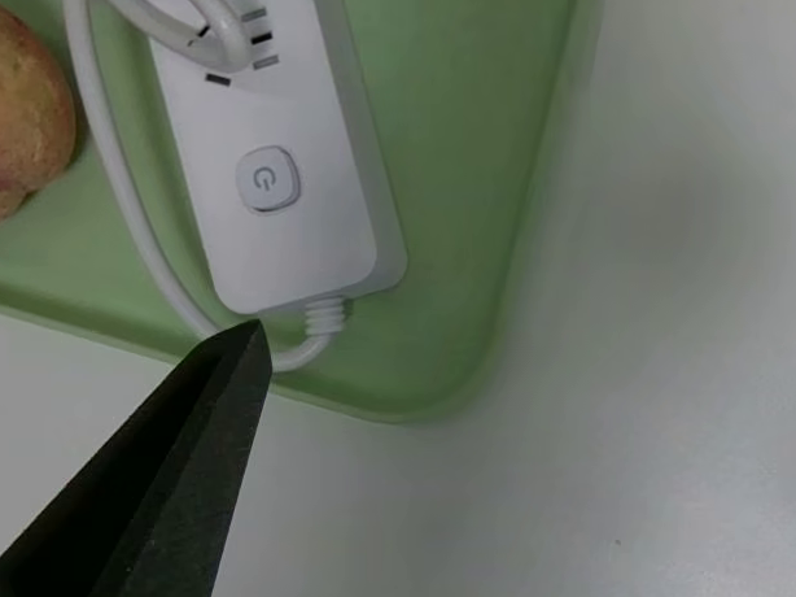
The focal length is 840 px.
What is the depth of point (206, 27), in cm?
22.8
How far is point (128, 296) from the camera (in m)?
0.270
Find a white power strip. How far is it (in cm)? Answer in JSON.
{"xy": [274, 126], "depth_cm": 22.6}
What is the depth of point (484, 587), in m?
0.263
